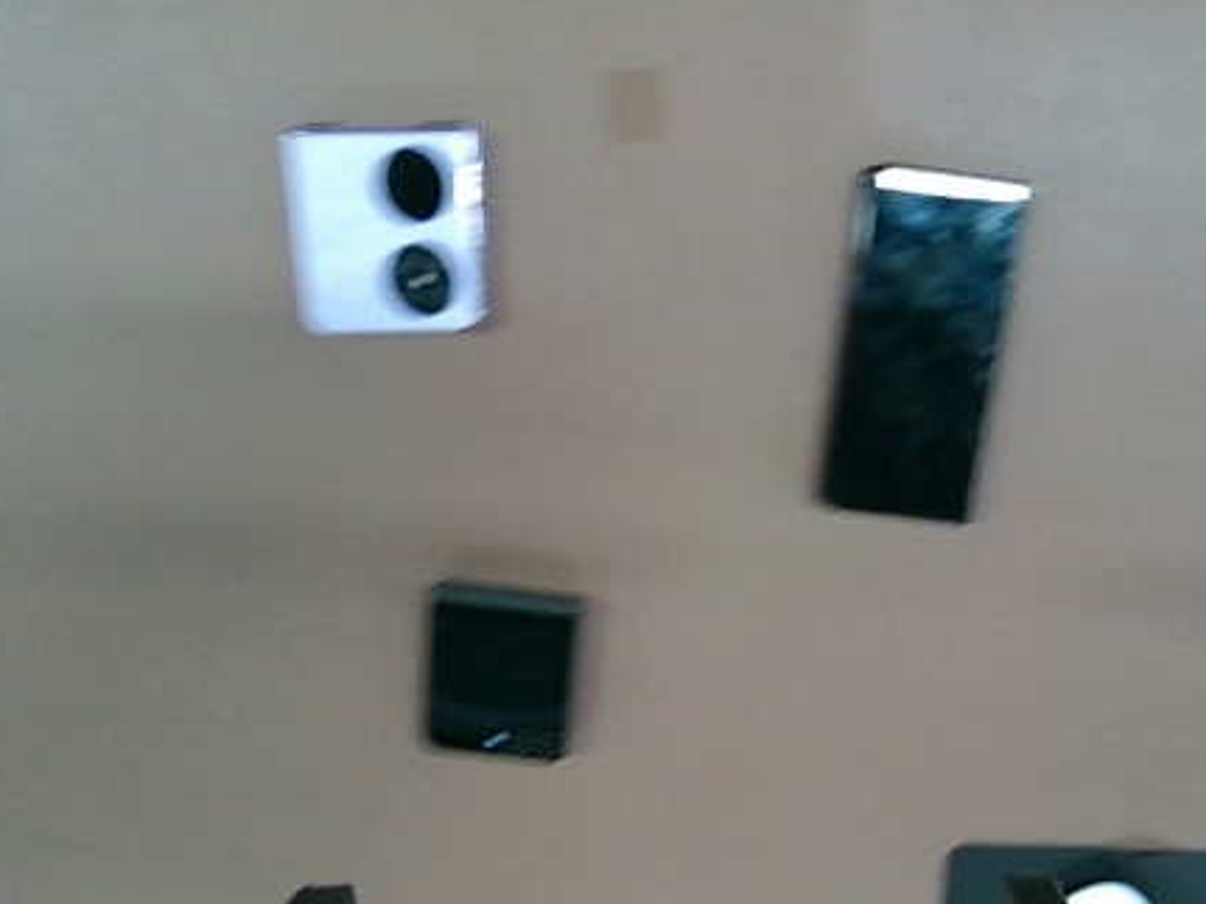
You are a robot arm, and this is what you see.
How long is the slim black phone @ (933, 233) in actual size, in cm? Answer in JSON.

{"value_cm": 15.6}

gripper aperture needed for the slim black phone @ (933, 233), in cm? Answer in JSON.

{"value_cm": 7.2}

